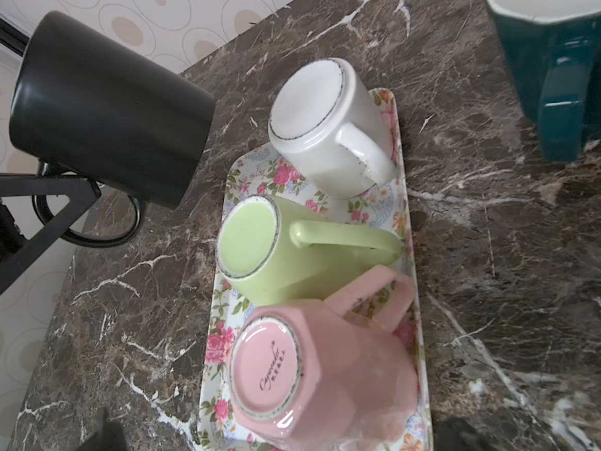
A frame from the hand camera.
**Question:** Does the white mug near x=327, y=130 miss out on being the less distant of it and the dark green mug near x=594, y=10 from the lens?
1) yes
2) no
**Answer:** 1

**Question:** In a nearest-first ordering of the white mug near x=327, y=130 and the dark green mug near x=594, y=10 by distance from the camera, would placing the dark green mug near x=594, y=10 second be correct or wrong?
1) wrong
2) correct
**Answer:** 1

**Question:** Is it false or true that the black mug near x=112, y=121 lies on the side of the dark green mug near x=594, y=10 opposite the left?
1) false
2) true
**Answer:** 1

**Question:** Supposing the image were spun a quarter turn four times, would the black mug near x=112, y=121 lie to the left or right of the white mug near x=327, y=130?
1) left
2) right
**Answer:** 1

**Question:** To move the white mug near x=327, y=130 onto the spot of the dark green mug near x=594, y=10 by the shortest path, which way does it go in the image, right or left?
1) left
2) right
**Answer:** 2

